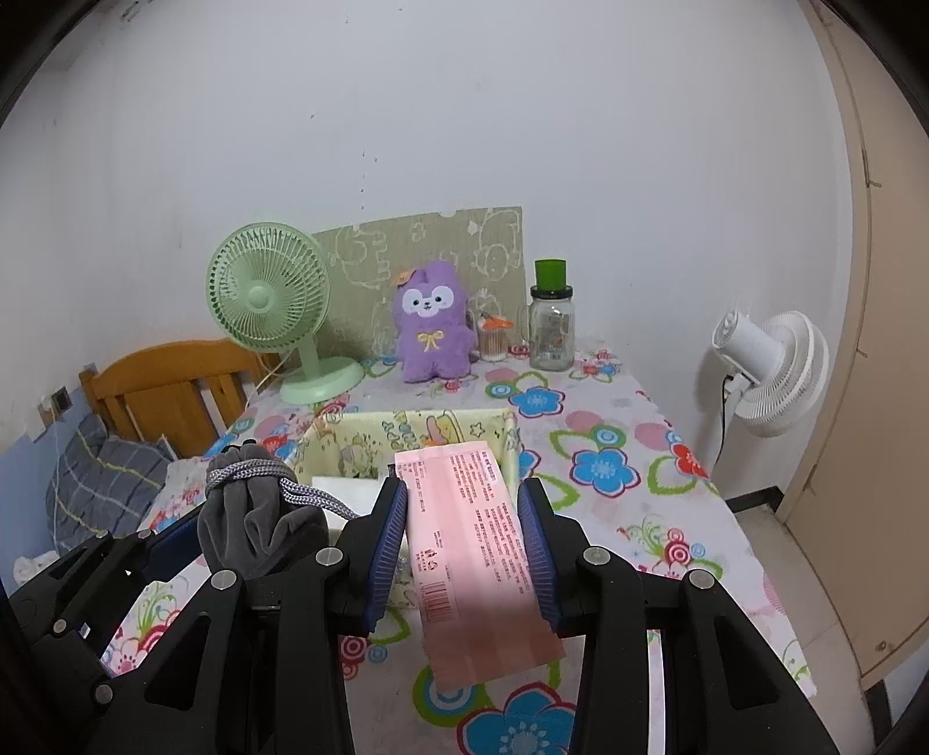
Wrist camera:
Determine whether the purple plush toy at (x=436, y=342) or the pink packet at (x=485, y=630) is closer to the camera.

The pink packet

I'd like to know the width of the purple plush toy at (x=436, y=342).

12.7 centimetres

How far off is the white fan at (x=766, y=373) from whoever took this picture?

54.8 centimetres

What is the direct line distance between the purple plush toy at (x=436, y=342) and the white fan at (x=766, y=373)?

68.5 centimetres

